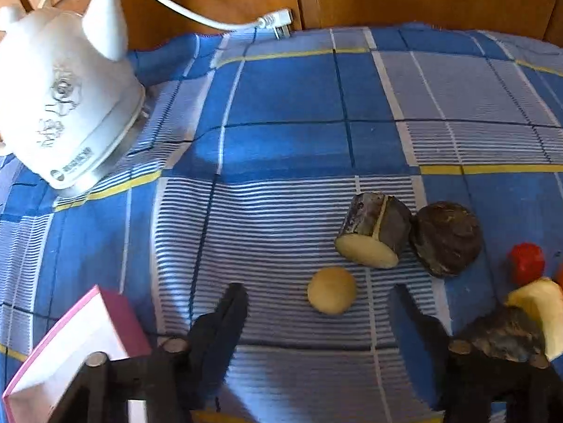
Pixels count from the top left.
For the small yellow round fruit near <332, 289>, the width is 25 millimeters.
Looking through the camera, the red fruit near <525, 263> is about 131 millimeters away.
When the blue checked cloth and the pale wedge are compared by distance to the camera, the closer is the pale wedge.
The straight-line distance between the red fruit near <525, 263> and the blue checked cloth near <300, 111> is 190 millimeters.
